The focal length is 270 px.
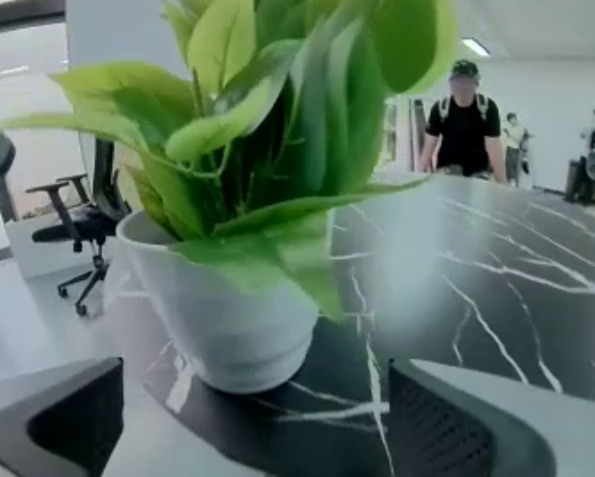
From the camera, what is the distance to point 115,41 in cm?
194.5

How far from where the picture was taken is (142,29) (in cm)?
206.5

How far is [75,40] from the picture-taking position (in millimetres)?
1706

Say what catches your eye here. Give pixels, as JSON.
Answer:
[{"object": "white pot", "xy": [220, 304]}]

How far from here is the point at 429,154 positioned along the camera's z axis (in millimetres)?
1869

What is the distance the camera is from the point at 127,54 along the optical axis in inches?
81.20

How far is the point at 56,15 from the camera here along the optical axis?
1591 mm
